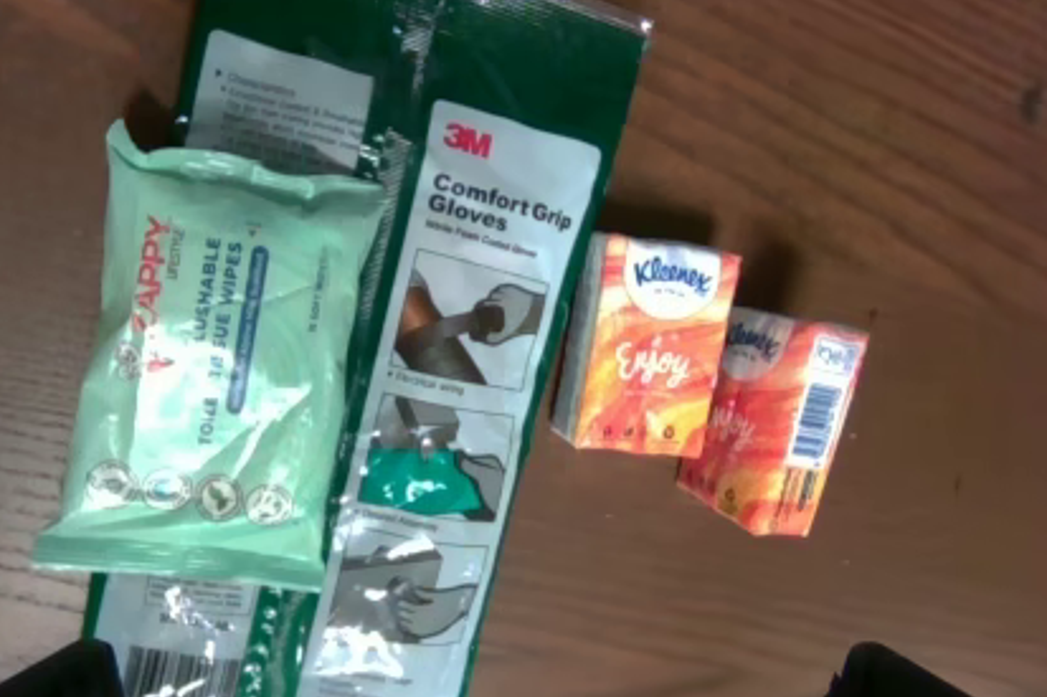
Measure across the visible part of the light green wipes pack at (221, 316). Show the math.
Real size ≈ 12.4 cm
Edge pixels: (177, 573), (249, 161)
Size in pixels = √((249 - 177)² + (573 - 161)²) = 418 px
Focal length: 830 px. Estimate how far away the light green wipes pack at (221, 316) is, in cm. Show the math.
Distance from the camera = focal length × real size / size in pixels = 830 × 12.4 / 418 = 24.6 cm
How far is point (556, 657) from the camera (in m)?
0.330
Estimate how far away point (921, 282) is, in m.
0.339
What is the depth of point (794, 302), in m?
0.323
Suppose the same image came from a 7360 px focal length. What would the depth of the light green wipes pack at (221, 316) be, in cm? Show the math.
Distance from the camera = focal length × real size / size in pixels = 7360 × 12.4 / 418 = 218.3 cm
